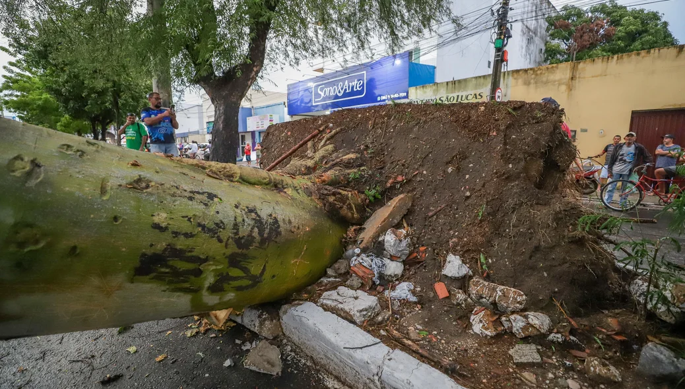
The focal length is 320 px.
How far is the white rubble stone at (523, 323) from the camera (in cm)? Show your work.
Endpoints: (505, 327), (550, 320)
Real span: about 27.8 cm
Apparent span = sqrt((550 - 505)^2 + (327 - 320)^2) = 46 px
Distance from the camera = focal length * real span / apparent span = 320 * 27.8 / 46 = 193.4 cm
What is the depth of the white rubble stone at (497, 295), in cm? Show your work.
Endpoints: (468, 288), (525, 305)
Real span: about 37.9 cm
Apparent span = sqrt((525 - 468)^2 + (305 - 288)^2) = 59 px
Distance from the camera = focal length * real span / apparent span = 320 * 37.9 / 59 = 205.6 cm
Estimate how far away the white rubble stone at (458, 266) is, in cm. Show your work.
Endpoints: (441, 272), (472, 272)
Real span: about 22.0 cm
Apparent span = 472 - 441 = 31 px
Distance from the camera = focal length * real span / apparent span = 320 * 22.0 / 31 = 227.1 cm
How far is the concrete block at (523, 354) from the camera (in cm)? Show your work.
Endpoints: (508, 353), (539, 353)
Real span: about 16.8 cm
Apparent span = 539 - 508 = 31 px
Distance from the camera = focal length * real span / apparent span = 320 * 16.8 / 31 = 173.4 cm
